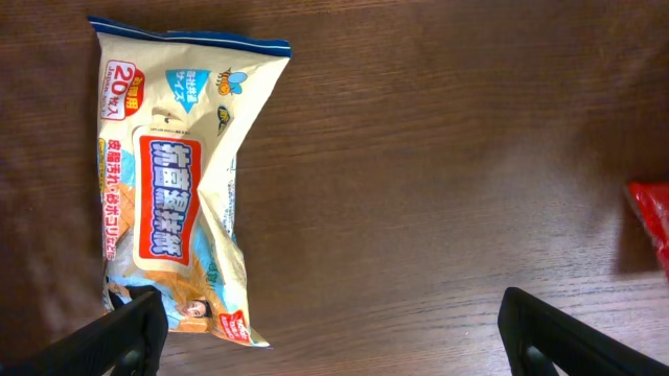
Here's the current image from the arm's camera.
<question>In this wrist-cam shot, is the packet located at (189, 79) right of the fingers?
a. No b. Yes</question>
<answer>a</answer>
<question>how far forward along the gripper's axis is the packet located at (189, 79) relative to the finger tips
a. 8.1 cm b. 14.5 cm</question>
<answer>b</answer>
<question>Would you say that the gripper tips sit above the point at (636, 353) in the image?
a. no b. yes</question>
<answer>b</answer>
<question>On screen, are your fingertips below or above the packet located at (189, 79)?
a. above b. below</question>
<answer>b</answer>
